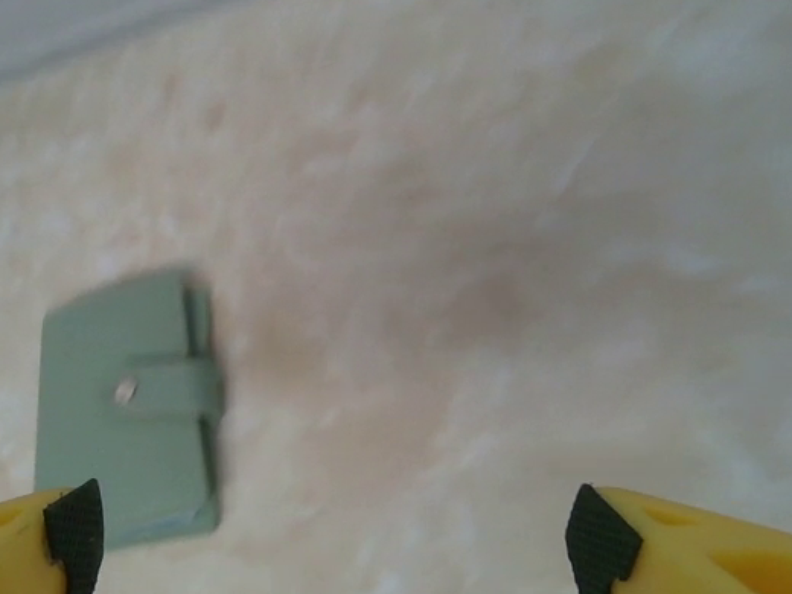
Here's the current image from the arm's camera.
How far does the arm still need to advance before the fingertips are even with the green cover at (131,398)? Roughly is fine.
Roughly 14 cm.
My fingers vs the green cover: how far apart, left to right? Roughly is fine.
Left 9 cm.
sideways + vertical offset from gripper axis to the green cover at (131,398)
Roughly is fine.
Left 9 cm, then down 8 cm.
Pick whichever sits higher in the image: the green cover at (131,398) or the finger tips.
The green cover at (131,398).
